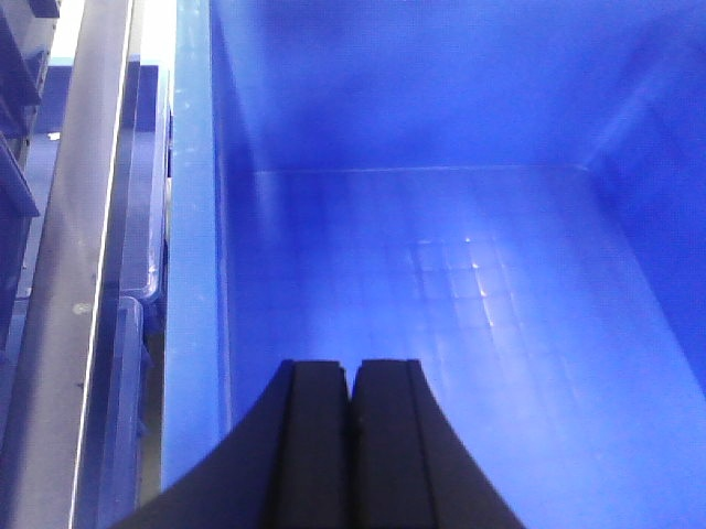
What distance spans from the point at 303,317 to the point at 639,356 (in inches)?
8.89

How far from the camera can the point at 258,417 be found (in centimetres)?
9.4

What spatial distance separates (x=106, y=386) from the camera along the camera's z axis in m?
0.311

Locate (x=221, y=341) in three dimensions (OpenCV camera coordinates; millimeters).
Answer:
(-38, 32, 175)

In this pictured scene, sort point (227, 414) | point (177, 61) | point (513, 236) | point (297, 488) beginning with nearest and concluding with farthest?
point (297, 488) < point (227, 414) < point (177, 61) < point (513, 236)

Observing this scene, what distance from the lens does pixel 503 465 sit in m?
0.318

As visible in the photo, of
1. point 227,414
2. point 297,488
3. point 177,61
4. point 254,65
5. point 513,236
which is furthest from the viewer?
point 513,236

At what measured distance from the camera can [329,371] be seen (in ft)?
0.353

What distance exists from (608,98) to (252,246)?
27.3 cm

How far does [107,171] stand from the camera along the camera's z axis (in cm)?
36.6

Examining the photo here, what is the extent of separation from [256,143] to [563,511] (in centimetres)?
29.8

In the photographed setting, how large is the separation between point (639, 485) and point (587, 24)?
0.899 ft

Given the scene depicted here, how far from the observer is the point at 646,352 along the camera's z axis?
371mm

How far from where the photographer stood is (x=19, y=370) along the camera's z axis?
0.286 m

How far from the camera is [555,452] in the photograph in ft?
1.074

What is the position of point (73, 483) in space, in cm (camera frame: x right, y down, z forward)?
(-12.7, 11.6, 26.2)

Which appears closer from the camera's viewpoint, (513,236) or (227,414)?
(227,414)

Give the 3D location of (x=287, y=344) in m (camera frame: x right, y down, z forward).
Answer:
(-0.033, 0.065, 0.341)

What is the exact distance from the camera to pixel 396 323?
360 mm

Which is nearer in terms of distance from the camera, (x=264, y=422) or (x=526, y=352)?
(x=264, y=422)

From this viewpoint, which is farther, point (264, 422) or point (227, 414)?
point (227, 414)

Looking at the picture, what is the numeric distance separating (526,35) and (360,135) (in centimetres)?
12.5

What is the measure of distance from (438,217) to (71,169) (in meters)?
0.257
